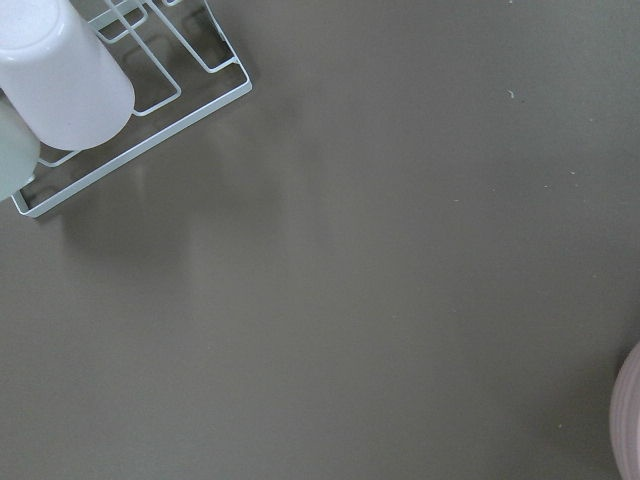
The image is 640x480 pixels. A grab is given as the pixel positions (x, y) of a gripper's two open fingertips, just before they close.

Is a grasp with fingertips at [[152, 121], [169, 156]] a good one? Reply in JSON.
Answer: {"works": true}

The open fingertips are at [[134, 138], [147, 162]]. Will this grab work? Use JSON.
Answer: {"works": true}

